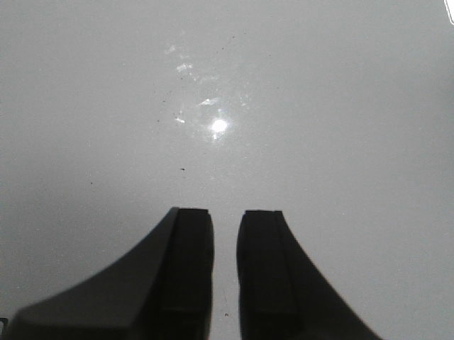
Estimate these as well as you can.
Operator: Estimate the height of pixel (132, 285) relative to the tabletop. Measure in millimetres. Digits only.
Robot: 189
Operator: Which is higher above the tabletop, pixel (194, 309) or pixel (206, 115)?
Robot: pixel (194, 309)
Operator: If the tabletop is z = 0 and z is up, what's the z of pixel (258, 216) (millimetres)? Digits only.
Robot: 156
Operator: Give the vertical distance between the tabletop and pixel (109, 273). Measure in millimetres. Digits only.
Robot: 184
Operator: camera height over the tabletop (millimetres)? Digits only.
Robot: 264
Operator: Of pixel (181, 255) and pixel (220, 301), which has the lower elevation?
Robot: pixel (220, 301)
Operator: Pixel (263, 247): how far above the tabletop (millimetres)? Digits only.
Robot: 169
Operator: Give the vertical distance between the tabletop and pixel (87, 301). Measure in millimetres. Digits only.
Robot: 193
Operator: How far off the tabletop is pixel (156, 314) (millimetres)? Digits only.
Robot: 187
